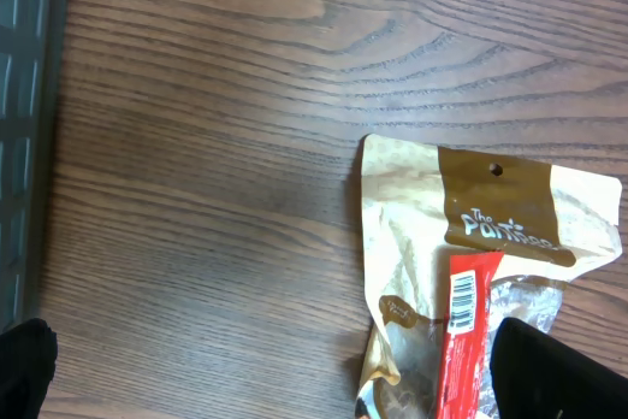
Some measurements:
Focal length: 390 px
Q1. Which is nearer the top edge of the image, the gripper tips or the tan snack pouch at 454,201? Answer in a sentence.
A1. The tan snack pouch at 454,201 is closer to the top edge than the gripper tips.

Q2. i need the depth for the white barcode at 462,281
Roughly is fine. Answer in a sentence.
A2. The distance from the camera to the white barcode at 462,281 is 20 cm.

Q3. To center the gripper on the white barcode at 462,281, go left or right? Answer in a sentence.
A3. To grasp the white barcode at 462,281, the jaws have to slide right.

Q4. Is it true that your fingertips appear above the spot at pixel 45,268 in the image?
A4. No.

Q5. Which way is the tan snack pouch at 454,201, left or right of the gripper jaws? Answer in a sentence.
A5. Relative to my fingers, the tan snack pouch at 454,201 is on my right.

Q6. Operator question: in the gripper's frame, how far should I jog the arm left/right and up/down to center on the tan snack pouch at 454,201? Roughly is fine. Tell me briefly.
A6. Go 10 cm right and 2 cm down.

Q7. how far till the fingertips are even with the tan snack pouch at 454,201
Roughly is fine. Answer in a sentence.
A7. The remaining forward travel before the fingers are even with the tan snack pouch at 454,201 is 12 cm.

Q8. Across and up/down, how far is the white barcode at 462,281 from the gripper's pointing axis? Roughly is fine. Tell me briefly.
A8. You'd move 10 cm right and 5 cm down.

